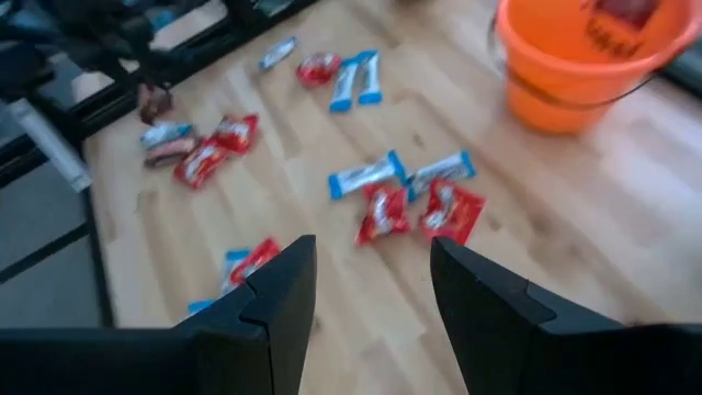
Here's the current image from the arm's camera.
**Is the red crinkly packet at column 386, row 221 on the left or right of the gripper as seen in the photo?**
right

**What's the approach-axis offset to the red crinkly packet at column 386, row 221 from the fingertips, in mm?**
roughly 273mm

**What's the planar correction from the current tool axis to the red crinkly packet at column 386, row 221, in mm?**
right by 31mm, then down by 114mm

